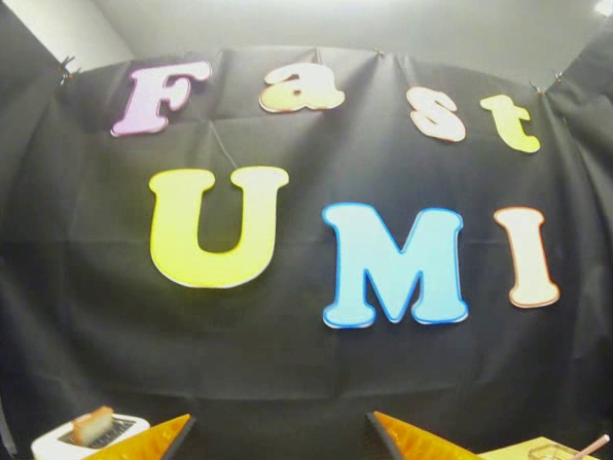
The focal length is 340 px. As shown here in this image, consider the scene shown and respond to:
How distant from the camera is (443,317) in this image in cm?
66.5

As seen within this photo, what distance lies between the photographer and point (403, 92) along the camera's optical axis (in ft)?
2.95

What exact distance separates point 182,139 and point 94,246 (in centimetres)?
36.4

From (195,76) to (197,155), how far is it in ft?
1.19

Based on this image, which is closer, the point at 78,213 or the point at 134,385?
the point at 134,385

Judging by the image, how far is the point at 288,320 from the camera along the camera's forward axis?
2.088ft

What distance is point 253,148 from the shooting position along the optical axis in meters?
0.78

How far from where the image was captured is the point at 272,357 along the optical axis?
0.61 meters

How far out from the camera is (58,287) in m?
0.62

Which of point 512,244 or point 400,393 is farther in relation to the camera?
point 512,244

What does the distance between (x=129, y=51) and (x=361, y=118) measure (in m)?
1.18

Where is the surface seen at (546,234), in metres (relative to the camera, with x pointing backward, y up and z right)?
(-0.777, 0.022, 0.672)

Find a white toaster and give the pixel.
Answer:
(87, 432)

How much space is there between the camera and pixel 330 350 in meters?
0.62

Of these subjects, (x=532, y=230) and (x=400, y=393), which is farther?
(x=532, y=230)

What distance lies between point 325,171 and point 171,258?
0.40 m

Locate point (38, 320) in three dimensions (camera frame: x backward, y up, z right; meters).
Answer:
(-0.587, -0.213, -0.635)

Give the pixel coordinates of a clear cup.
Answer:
[551, 457]

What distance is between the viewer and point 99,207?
697 mm
